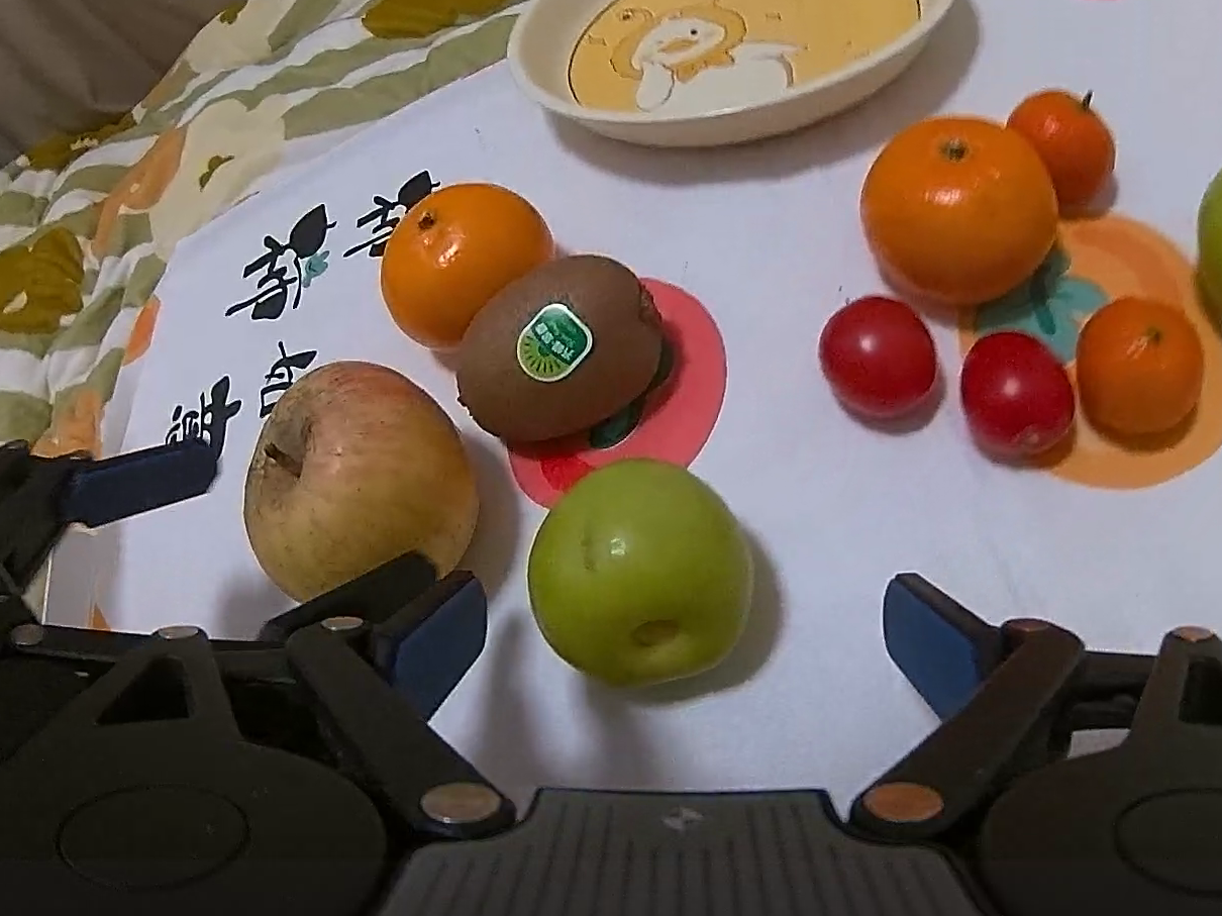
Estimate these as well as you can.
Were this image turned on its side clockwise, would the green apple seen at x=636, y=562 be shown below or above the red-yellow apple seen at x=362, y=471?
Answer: Below
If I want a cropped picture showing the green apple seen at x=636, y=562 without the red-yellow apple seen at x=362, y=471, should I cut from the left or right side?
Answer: Left
